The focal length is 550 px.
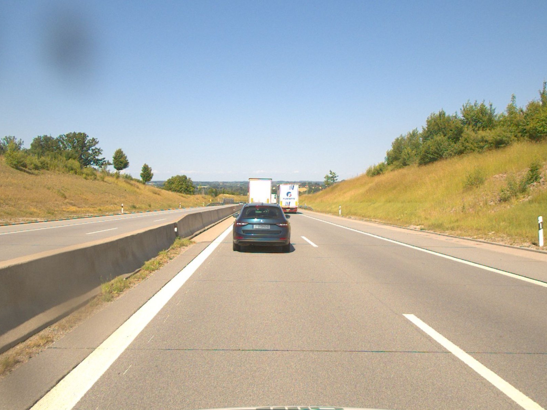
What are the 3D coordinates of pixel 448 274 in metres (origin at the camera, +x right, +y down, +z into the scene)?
(3.84, 1.46, 12.17)

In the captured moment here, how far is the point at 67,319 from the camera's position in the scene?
6989mm

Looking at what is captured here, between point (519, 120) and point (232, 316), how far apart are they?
48130 mm

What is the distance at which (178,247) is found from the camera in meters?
17.8

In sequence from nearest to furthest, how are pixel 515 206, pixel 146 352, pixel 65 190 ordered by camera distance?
pixel 146 352, pixel 515 206, pixel 65 190

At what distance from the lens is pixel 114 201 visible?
259ft

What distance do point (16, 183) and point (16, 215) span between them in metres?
14.0

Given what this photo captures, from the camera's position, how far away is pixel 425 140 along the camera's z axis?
2953 inches

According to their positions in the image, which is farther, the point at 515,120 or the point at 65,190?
the point at 65,190

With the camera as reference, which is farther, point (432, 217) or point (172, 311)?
point (432, 217)

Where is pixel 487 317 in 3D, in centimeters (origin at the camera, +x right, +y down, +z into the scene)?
(292, 146, 756)

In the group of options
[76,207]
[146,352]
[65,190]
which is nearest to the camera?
[146,352]

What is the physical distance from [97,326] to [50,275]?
3.43 ft

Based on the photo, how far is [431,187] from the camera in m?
47.7

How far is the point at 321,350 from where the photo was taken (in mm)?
5788

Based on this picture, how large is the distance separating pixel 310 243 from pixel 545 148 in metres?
24.7

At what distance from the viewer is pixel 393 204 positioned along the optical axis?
5343 cm

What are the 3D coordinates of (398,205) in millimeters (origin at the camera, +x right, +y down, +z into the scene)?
(11387, 84, 50541)

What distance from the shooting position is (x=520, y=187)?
3111 centimetres

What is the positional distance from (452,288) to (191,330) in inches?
221

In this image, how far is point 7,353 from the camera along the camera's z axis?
17.8 feet

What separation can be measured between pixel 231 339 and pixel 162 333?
86cm
